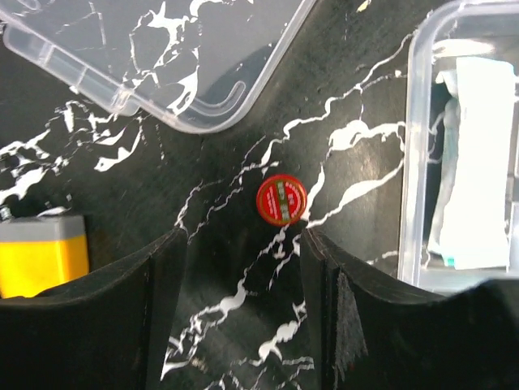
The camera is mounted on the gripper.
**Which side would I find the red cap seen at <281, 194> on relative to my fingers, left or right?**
right

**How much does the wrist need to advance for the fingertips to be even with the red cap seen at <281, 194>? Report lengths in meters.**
0.021

